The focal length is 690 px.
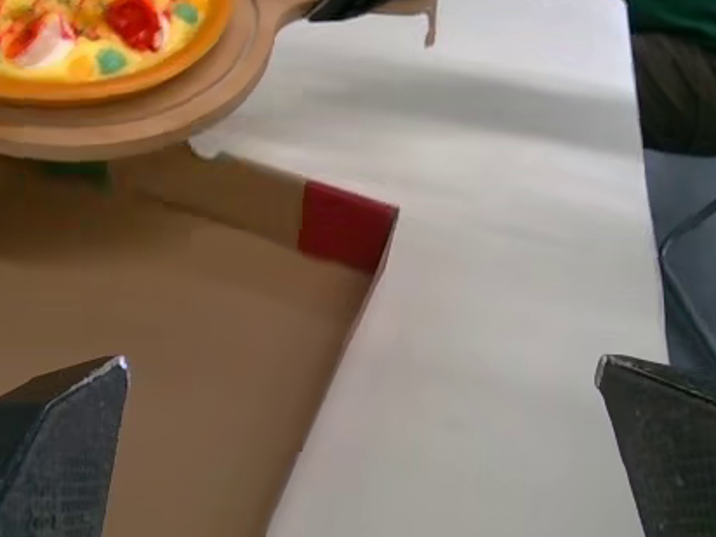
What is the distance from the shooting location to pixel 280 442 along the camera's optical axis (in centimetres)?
27.5

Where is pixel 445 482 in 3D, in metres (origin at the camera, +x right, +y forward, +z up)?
(0.035, 0.278, -0.085)

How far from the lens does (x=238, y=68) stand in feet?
1.04

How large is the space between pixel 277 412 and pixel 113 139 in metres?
0.13

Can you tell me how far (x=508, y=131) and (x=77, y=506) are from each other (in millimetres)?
429

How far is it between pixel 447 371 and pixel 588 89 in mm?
295

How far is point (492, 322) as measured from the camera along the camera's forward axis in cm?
34.4

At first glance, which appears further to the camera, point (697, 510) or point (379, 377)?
point (379, 377)

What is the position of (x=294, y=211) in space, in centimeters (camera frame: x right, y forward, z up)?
(-3.1, 35.0, 2.9)

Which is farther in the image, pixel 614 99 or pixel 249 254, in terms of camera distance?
pixel 614 99

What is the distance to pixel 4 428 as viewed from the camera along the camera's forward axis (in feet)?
0.22

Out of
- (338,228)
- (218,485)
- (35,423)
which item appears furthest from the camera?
(338,228)

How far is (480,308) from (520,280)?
33mm

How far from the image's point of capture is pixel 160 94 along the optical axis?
29.5 centimetres

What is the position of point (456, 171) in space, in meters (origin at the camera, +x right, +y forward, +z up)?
(0.059, 0.427, 0.058)

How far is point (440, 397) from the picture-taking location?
306mm

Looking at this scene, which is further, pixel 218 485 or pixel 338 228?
pixel 338 228

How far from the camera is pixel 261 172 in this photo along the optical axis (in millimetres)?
344

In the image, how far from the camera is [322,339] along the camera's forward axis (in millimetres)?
318

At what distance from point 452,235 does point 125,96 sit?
0.609ft

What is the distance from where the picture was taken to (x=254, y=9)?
34.1cm

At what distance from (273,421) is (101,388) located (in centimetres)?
20.2

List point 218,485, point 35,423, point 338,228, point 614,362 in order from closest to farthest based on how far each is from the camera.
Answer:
point 35,423 < point 614,362 < point 218,485 < point 338,228
